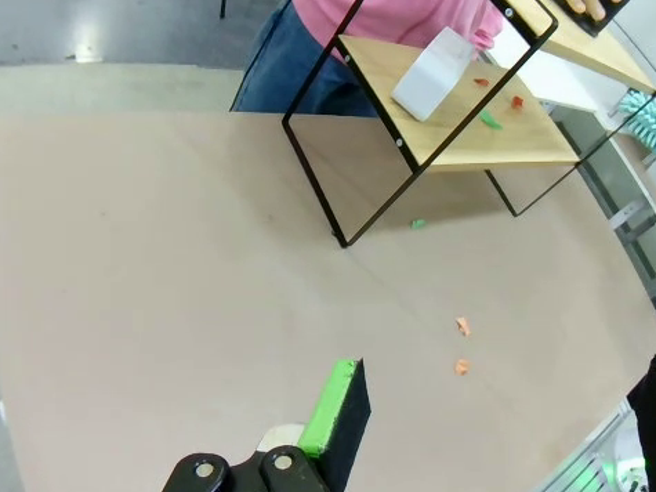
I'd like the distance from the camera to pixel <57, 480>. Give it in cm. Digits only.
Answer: 32.9
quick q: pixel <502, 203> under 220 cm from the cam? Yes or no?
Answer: Yes.
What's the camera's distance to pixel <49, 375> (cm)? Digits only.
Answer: 37.9
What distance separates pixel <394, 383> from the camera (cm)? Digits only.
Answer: 60.8
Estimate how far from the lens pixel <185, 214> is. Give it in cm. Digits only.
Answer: 58.9
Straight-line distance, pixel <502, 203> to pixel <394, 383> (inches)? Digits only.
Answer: 20.3
